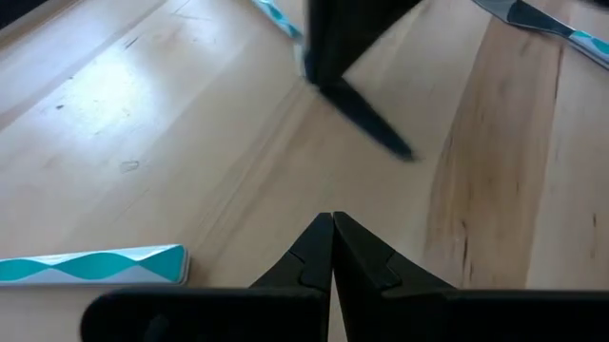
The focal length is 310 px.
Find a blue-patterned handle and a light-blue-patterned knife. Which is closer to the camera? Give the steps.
Blue-patterned handle: pixel (586, 43), depth: about 17.5 cm
Light-blue-patterned knife: pixel (155, 264), depth: about 11.7 cm
Compare the depths: 11.7 < 17.5
Closer to the camera: light-blue-patterned knife
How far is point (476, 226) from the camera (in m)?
0.128
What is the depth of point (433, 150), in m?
0.149
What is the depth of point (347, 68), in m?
0.158
